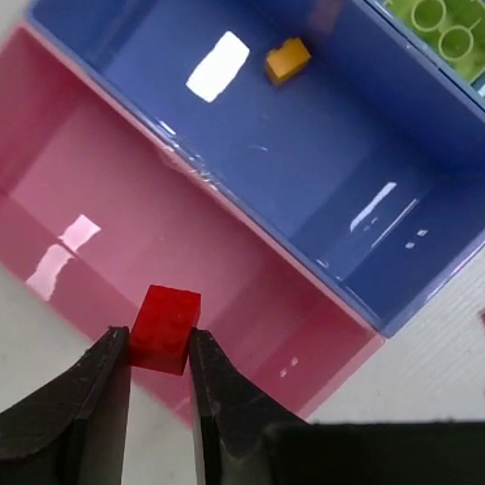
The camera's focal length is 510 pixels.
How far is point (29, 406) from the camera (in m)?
0.089
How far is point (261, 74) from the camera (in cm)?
22.9
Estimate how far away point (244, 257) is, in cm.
24.5
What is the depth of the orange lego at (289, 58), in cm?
20.4
